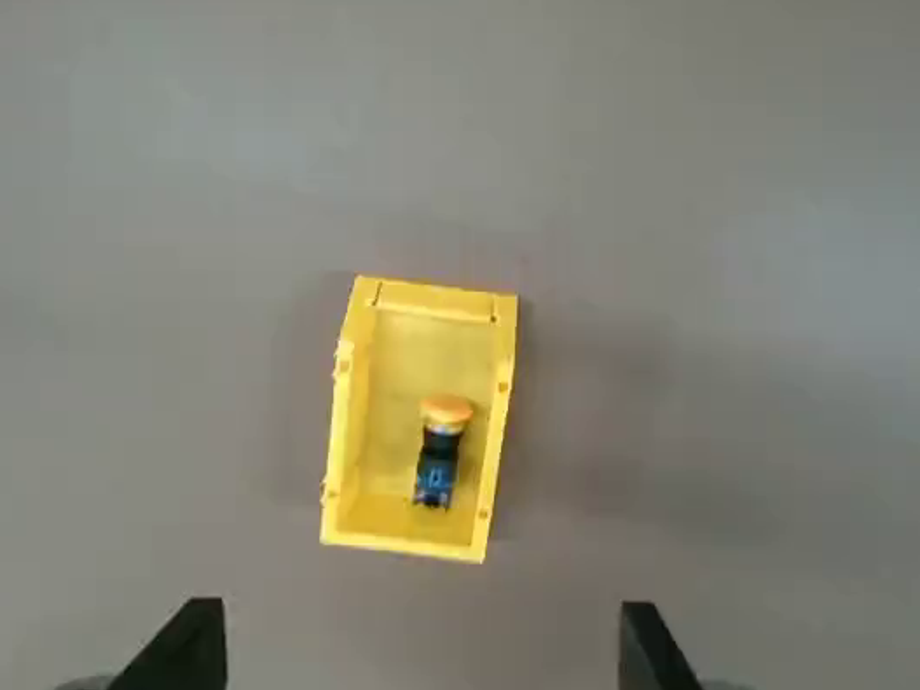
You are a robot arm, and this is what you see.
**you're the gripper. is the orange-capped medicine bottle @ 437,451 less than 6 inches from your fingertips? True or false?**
false

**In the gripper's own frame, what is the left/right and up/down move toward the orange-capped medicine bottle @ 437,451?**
0.6 inches left; 1.4 inches down

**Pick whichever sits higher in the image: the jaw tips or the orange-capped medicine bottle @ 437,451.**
the orange-capped medicine bottle @ 437,451

